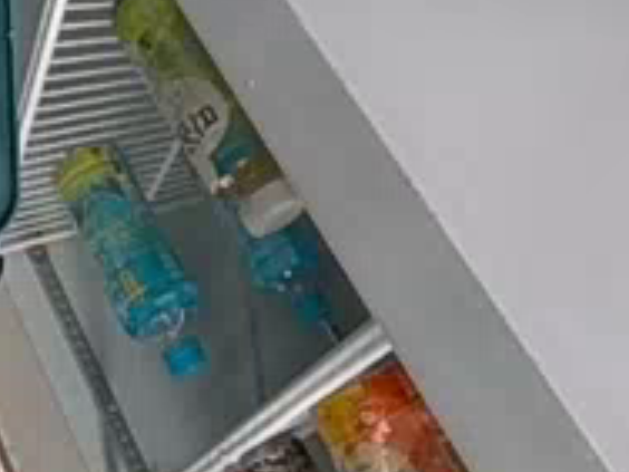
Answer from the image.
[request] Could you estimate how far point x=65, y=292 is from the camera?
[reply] 71.2 centimetres
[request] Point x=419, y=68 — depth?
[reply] 24.9 centimetres
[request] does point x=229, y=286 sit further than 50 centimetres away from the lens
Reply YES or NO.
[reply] YES
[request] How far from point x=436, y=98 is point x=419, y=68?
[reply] 1.4 centimetres
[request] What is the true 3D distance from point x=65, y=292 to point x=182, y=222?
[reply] 17.5 centimetres
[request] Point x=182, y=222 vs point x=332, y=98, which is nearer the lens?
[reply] point x=332, y=98
